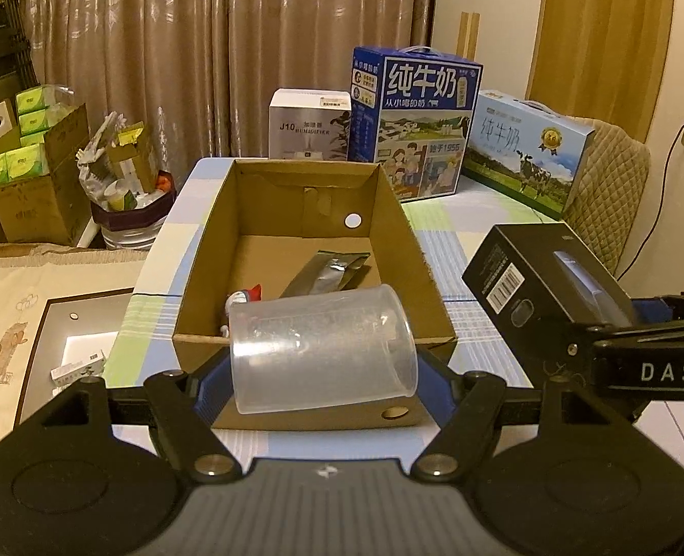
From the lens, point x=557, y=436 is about 6.3 cm away.
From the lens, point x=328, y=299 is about 15.4 cm away.
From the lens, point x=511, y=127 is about 71.0 cm away.
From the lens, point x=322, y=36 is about 137.0 cm away.
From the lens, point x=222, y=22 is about 122.3 cm away.
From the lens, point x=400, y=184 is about 68.1 cm away.
